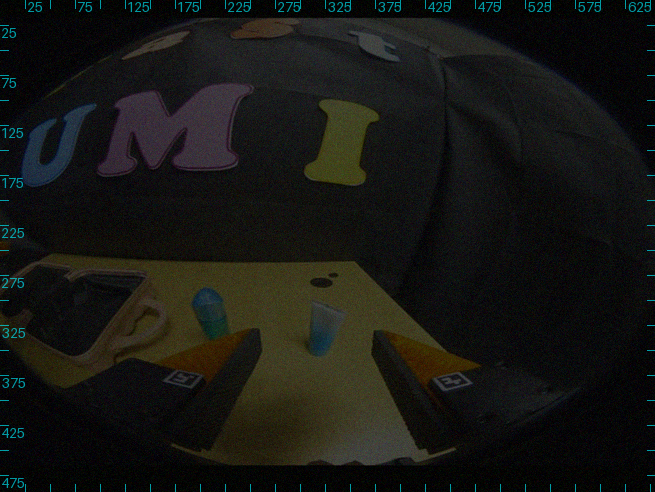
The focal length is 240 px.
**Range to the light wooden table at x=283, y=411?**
20.7cm.

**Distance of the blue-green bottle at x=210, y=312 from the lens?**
23.8cm.

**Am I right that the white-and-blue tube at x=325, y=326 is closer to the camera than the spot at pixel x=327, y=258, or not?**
Yes.

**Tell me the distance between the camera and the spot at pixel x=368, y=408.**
22.2cm.

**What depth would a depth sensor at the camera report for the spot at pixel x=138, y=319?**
29.4cm.

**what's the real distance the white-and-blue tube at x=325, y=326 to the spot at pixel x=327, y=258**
39.6cm.

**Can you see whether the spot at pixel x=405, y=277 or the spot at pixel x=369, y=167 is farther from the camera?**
The spot at pixel x=405, y=277.

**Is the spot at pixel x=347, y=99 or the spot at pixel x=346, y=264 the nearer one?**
The spot at pixel x=347, y=99.

